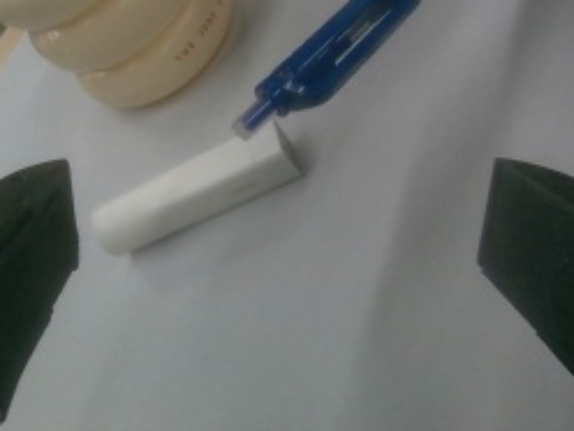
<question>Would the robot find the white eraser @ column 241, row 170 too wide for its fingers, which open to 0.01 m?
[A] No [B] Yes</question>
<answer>[B]</answer>
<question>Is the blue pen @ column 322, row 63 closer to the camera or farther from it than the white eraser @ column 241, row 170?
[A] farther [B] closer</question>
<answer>[B]</answer>
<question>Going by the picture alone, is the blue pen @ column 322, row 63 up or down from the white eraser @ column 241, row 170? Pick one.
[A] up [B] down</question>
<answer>[A]</answer>
